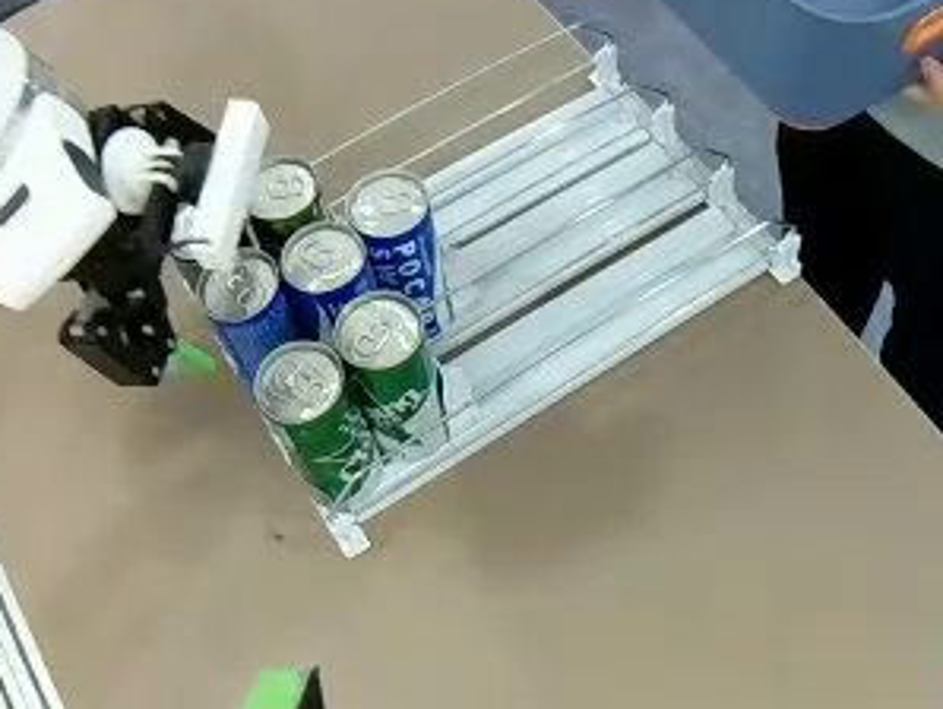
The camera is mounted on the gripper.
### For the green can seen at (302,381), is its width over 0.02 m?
Yes.

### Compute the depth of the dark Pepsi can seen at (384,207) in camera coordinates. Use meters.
Around 0.680 m.

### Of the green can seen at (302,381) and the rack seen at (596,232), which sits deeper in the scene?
That would be the rack.

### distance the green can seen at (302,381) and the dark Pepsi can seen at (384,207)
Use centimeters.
Close to 12.5 cm.

